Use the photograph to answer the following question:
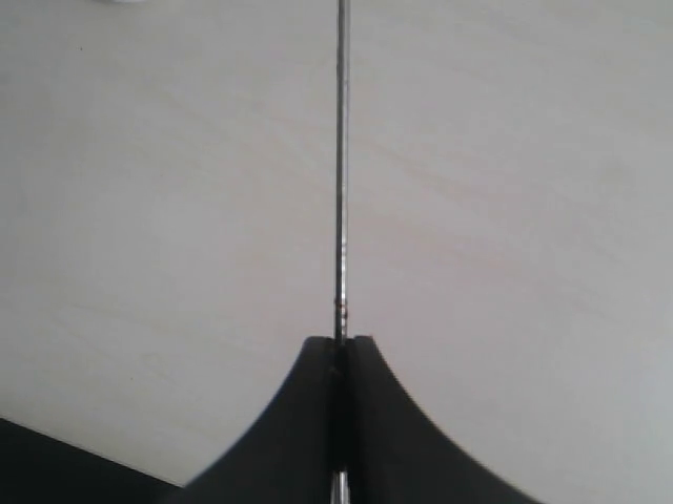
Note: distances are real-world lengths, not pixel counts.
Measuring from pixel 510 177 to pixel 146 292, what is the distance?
0.20 meters

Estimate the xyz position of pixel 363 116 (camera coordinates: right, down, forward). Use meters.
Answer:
(0.015, -0.061, 0.271)

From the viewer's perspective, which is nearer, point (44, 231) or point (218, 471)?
point (218, 471)

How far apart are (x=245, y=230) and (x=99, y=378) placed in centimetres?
11.1

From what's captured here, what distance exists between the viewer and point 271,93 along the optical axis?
272 mm

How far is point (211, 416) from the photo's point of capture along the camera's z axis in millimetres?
277

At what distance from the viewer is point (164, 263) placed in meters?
0.28

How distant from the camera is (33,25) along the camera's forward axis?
277 millimetres

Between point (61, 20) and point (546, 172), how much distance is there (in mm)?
266

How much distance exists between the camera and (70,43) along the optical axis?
276 mm

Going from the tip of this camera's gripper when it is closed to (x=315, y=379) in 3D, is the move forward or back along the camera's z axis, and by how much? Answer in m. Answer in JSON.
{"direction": "back", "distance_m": 0.026}

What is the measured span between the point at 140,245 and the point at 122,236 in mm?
10

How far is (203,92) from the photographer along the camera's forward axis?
10.77 inches

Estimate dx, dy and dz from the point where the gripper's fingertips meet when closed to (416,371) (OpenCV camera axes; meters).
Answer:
(0.042, 0.040, 0.153)

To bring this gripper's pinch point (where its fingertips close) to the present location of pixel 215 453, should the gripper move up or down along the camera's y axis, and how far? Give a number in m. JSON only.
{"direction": "down", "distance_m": 0.084}

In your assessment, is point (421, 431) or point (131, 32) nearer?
point (421, 431)

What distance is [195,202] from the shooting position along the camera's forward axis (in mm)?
275

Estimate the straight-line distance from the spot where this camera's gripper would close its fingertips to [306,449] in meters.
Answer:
0.05

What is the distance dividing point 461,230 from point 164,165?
16.0 cm

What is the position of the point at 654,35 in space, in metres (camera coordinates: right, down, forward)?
(0.163, -0.100, 0.266)

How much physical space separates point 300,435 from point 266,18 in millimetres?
243

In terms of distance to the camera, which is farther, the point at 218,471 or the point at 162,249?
the point at 162,249

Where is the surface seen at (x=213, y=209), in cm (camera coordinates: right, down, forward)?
(-6.4, -1.2, 27.5)

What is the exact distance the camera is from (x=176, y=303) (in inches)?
10.89

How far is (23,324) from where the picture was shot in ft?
0.92
